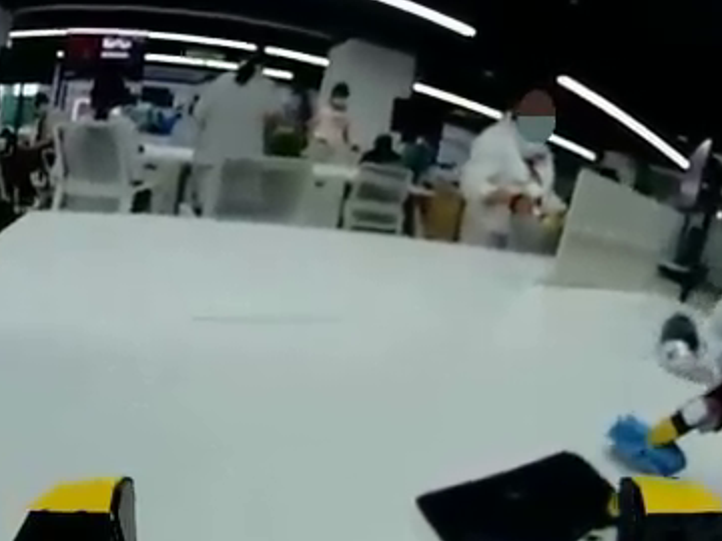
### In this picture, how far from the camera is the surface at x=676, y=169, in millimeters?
5182 millimeters

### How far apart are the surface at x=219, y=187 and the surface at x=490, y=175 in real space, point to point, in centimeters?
117.1 centimeters

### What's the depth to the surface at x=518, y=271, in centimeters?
134.7 centimeters

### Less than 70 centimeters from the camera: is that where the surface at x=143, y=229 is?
no

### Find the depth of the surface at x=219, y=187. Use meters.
1.748 meters

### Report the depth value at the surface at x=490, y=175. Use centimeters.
175.1 centimeters

